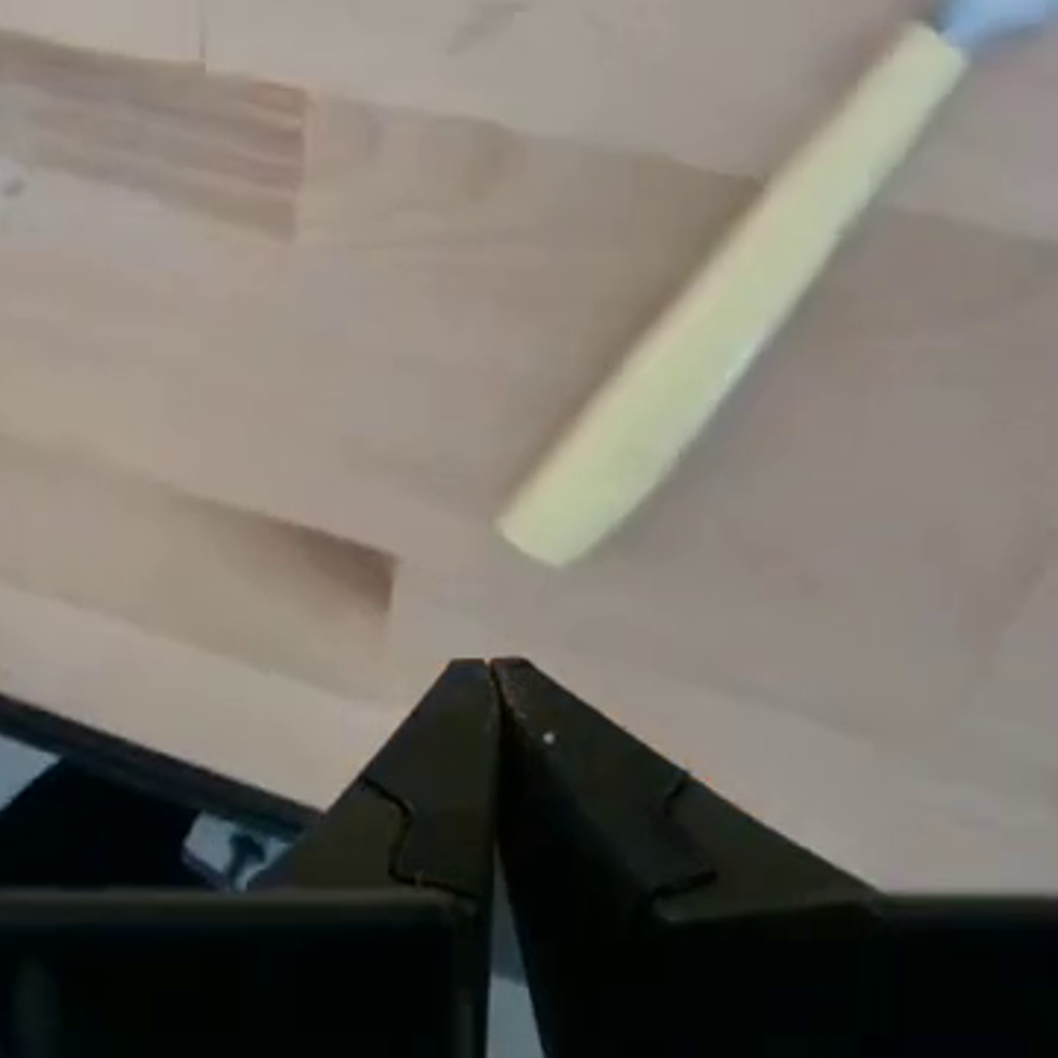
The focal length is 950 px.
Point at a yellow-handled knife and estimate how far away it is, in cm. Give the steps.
Location: (742, 280)
Edges: (734, 227), (806, 288)
Apparent span = √((806 - 734)² + (288 - 227)²) = 94 px
Actual span ≈ 1.5 cm
Distance from the camera = focal length · actual span / apparent span = 950 · 1.5 / 94 = 15.2 cm
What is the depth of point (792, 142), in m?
0.152
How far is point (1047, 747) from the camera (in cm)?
18.7
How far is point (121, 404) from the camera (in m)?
0.224
